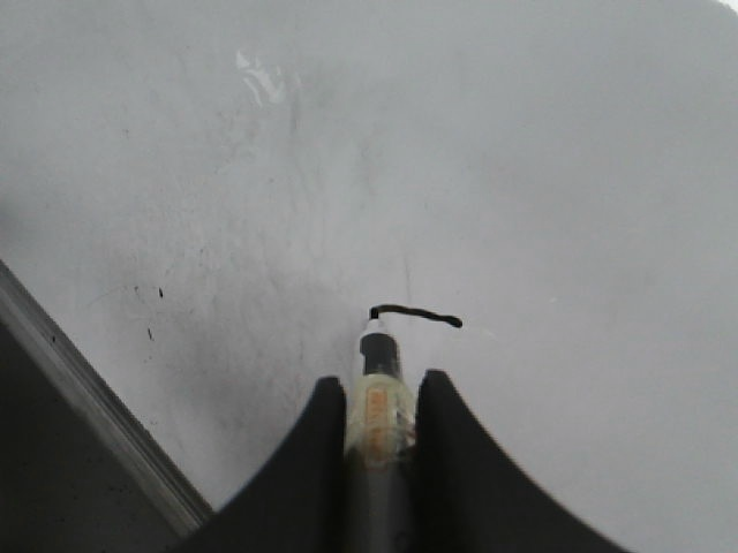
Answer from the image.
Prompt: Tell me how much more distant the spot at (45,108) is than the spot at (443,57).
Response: About 5.9 centimetres

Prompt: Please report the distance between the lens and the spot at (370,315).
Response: About 20.7 centimetres

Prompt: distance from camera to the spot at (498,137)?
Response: About 19.0 centimetres

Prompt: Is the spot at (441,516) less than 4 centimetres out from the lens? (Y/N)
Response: N

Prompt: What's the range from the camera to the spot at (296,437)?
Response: About 8.8 centimetres

